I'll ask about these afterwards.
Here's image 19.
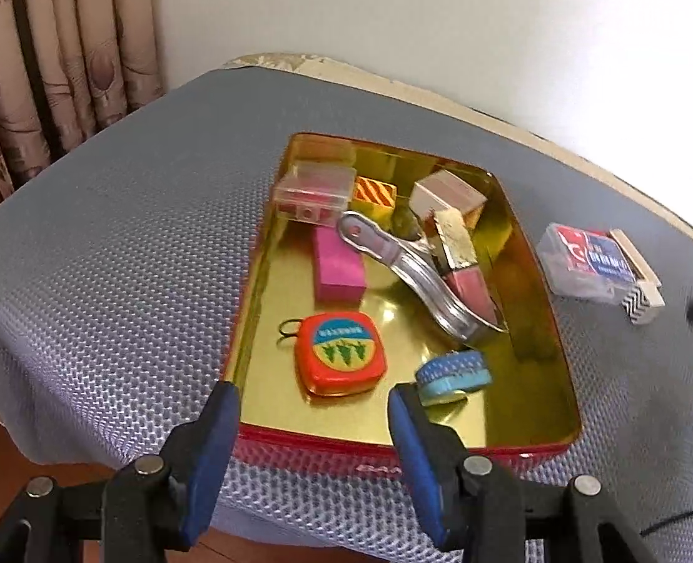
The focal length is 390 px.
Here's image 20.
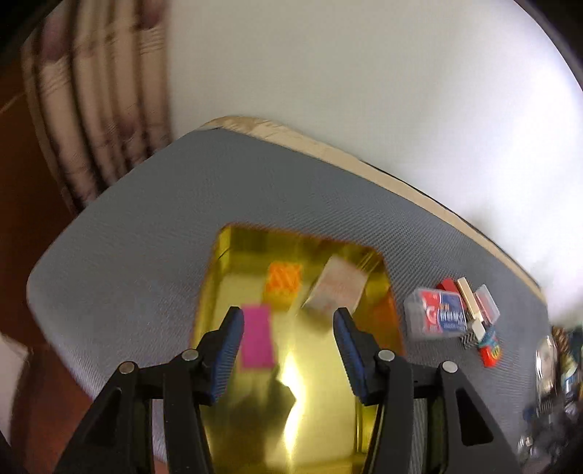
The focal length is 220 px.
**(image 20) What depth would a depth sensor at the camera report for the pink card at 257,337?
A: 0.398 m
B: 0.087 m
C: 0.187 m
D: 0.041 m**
C: 0.187 m

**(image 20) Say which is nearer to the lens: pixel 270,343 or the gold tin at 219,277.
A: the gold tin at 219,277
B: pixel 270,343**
B: pixel 270,343

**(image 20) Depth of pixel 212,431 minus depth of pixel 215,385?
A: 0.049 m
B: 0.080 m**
B: 0.080 m

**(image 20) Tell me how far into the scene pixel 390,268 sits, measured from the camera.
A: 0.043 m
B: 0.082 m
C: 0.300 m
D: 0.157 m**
C: 0.300 m

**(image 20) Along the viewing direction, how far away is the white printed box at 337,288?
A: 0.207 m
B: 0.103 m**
A: 0.207 m

